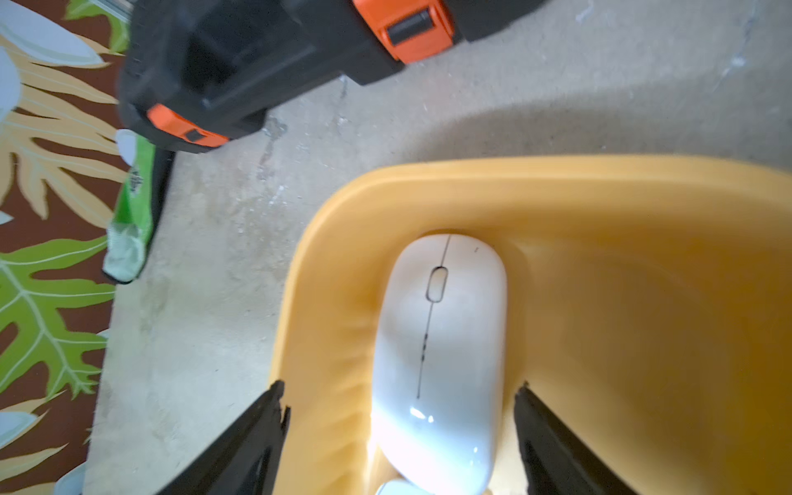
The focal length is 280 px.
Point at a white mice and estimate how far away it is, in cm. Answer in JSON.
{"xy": [441, 332], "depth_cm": 11.7}
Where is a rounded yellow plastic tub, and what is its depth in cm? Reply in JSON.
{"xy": [661, 317], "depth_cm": 10.4}
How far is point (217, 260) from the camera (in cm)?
27.8
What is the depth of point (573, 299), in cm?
12.0
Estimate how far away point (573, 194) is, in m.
0.079
